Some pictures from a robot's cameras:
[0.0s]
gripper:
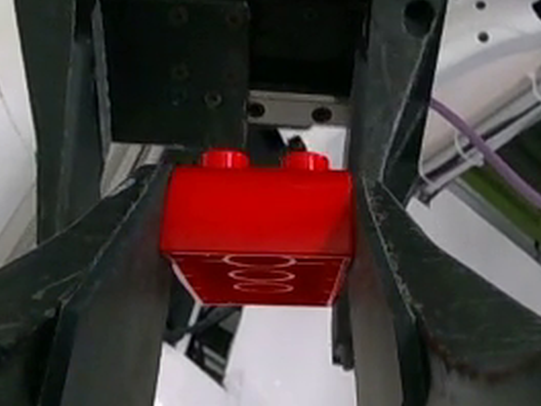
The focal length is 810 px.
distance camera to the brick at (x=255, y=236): 5.3 in.
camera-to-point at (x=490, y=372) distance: 1.6 in.
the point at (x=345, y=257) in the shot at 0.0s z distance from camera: 5.2 in.
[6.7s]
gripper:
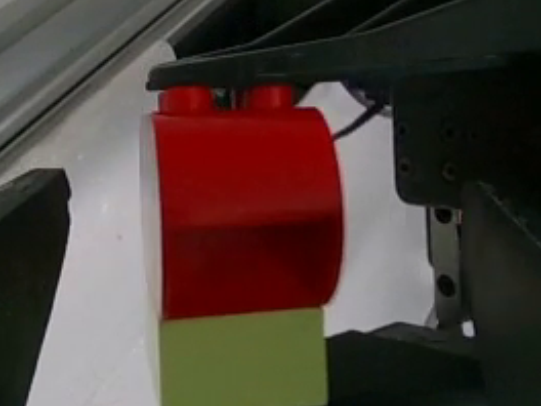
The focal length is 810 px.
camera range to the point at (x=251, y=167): 6.6 in.
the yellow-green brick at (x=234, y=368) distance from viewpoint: 6.6 in.
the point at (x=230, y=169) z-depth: 6.6 in.
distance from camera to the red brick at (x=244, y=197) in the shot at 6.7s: 6.5 in.
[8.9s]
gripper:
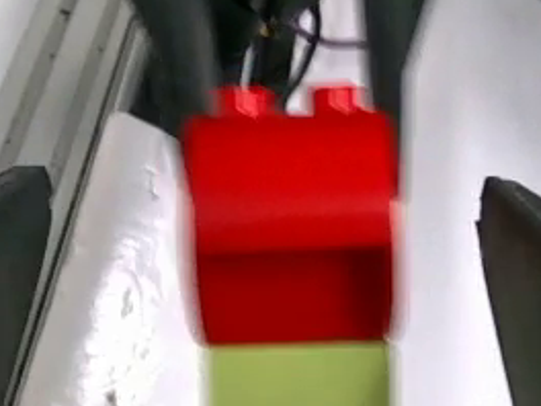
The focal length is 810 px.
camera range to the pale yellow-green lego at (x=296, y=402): 5.2 in.
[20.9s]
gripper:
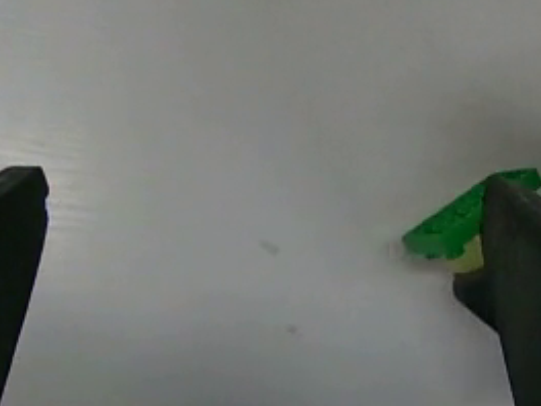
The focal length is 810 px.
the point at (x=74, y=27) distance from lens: 14.7 in.
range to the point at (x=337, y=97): 16.1 in.
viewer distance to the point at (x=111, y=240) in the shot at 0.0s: 4.3 in.
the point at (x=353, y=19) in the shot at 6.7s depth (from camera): 7.9 in.
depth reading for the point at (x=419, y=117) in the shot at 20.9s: 16.6 in.
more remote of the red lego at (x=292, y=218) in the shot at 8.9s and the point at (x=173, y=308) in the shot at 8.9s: The point at (x=173, y=308) in the shot at 8.9s.
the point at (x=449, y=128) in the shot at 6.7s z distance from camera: 8.1 in.
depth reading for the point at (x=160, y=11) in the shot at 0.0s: 8.3 in.
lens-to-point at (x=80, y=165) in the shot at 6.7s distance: 17.0 in.
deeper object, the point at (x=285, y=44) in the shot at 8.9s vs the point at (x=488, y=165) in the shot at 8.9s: The point at (x=488, y=165) in the shot at 8.9s.
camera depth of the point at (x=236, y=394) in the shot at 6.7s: 6.6 in.
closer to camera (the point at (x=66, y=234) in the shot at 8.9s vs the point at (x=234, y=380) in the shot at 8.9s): The point at (x=234, y=380) in the shot at 8.9s.
